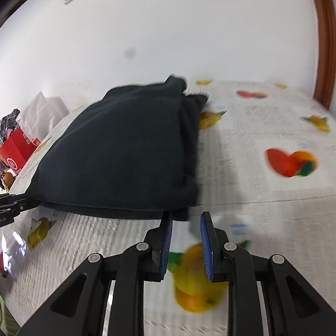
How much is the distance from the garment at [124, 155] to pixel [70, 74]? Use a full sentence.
The estimated distance from pixel [70, 74] to the garment at [124, 155] is 561 mm.
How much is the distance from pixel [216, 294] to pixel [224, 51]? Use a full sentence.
The estimated distance from pixel [224, 51] to pixel [216, 294] is 529 mm.
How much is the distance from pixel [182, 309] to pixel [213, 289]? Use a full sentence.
The estimated distance from pixel [213, 289] to pixel [182, 309] is 29 mm.
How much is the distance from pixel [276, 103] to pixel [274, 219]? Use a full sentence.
The estimated distance from pixel [274, 219] to pixel [276, 103] is 291 mm.
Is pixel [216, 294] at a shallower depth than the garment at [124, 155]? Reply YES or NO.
YES
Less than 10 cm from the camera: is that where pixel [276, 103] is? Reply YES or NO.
NO
